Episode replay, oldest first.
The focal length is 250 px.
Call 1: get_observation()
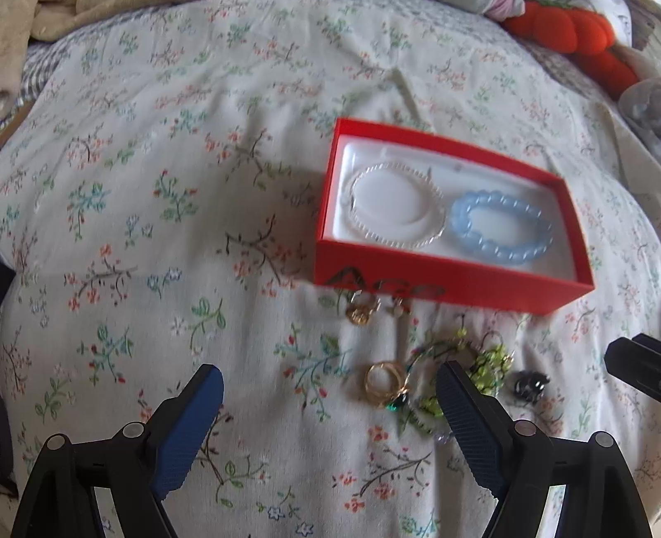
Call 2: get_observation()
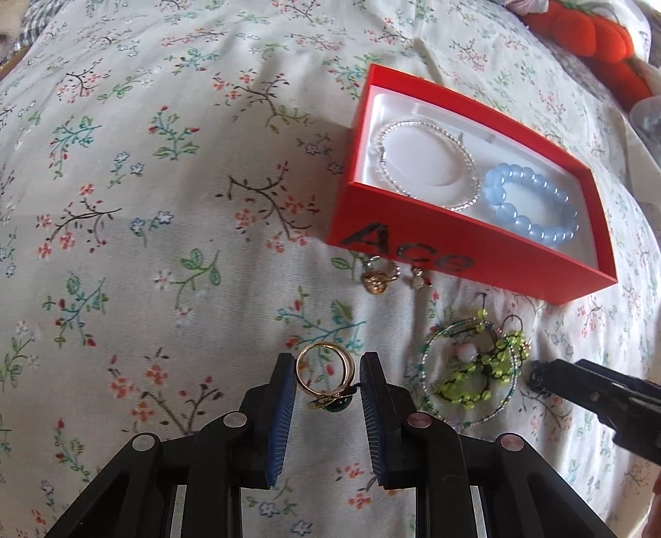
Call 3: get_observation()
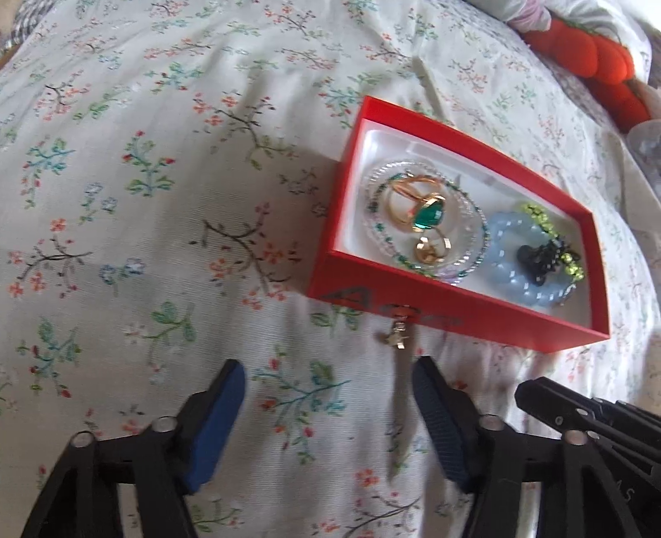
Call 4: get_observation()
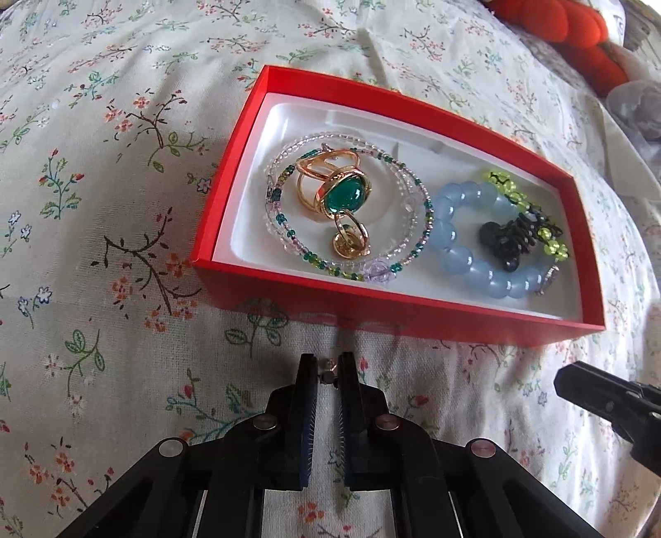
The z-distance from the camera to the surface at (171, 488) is 5.0 centimetres.
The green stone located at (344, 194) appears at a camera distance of 10.3 centimetres.
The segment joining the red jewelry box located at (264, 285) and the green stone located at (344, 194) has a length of 4.3 centimetres.
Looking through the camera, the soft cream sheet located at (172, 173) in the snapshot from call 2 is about 14.9 centimetres away.
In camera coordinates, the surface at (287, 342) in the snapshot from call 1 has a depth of 17.2 centimetres.
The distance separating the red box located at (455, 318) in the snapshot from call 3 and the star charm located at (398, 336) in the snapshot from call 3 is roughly 3.3 centimetres.
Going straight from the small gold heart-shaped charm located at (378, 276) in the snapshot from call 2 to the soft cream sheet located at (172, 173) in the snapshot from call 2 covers 13.2 centimetres.
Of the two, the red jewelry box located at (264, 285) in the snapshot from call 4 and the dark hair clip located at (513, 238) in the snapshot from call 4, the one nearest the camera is the red jewelry box.
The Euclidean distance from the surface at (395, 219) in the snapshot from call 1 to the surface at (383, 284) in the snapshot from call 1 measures 3.8 centimetres.
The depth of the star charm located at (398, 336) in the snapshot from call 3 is 15.9 centimetres.
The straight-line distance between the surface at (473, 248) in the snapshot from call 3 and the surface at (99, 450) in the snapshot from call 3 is 17.5 centimetres.
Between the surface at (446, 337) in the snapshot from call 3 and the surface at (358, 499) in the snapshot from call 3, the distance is 10.3 centimetres.
